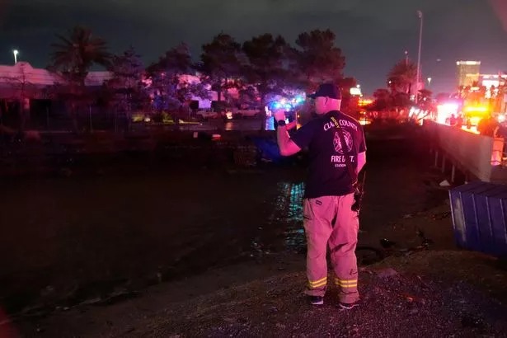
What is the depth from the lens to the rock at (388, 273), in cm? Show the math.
Opposite edges: (375, 274), (397, 271)
Physical size across the line of sight ≈ 25.6 cm
Size in pixels = √((397 - 375)² + (274 - 271)²) = 22 px
Focal length ≈ 460 px
Distance = focal length · physical size / size in pixels = 460 · 25.6 / 22 = 535.3 cm
